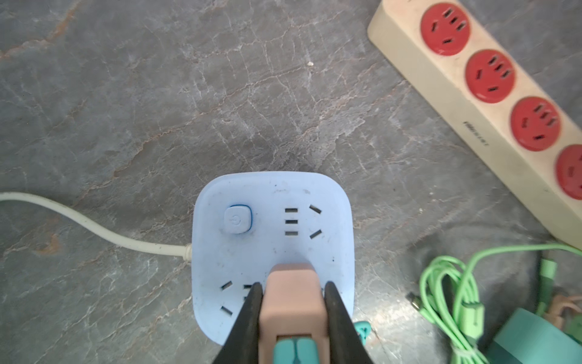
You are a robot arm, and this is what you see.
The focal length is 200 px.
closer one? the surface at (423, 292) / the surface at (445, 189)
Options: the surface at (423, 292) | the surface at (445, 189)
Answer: the surface at (423, 292)
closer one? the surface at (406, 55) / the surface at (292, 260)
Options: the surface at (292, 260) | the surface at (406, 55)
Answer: the surface at (292, 260)
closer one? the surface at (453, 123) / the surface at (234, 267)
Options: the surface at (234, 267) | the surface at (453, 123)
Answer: the surface at (234, 267)
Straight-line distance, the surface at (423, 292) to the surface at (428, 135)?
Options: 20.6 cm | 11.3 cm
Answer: 11.3 cm
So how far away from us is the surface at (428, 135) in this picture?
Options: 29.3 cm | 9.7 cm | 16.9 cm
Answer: 16.9 cm
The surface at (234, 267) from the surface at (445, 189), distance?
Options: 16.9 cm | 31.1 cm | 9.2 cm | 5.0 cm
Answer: 16.9 cm
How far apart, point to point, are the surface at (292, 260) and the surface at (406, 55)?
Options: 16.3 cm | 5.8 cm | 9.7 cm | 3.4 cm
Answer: 16.3 cm
